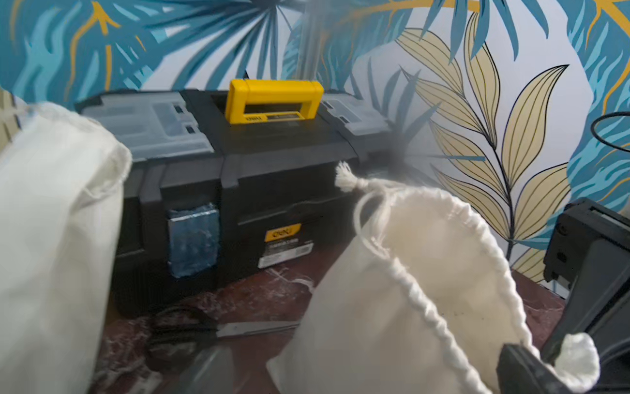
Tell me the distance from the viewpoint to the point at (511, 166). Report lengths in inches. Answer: ~22.8 in.
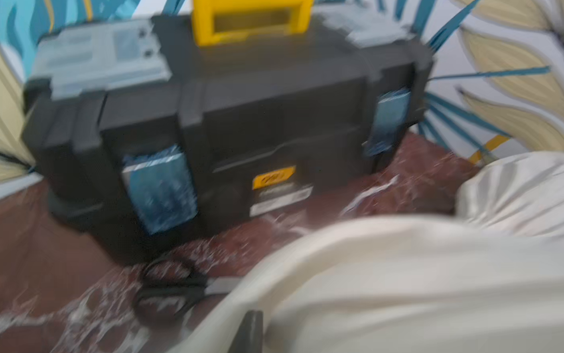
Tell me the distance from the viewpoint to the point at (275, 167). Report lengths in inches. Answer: ~11.7 in.
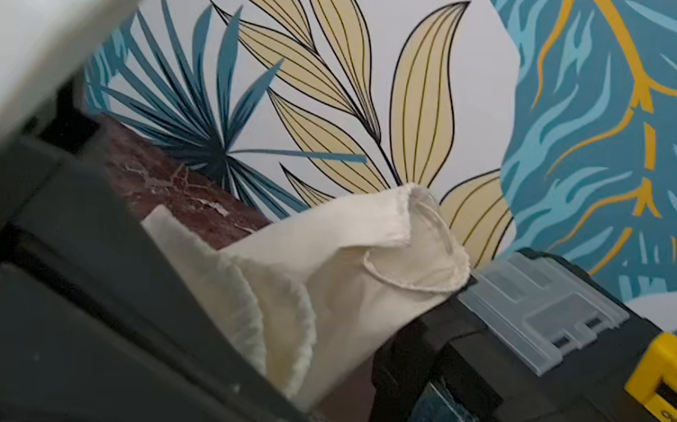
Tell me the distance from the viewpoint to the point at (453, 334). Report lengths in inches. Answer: ~15.9 in.
